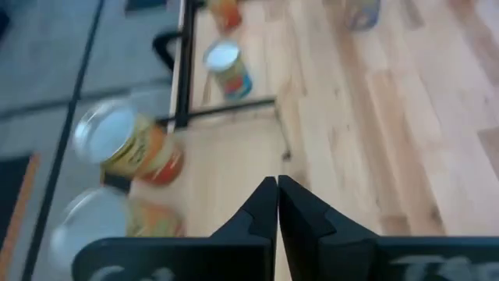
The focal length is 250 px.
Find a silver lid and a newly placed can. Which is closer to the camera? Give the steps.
Silver lid: pixel (104, 127), depth ~ 23.8 cm
Newly placed can: pixel (224, 63), depth ~ 43.9 cm
Compare the depths: 23.8 < 43.9
Answer: silver lid
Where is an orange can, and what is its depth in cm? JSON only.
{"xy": [229, 16], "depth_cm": 57.2}
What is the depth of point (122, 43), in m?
2.01
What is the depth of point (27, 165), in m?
1.70
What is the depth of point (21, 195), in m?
1.60
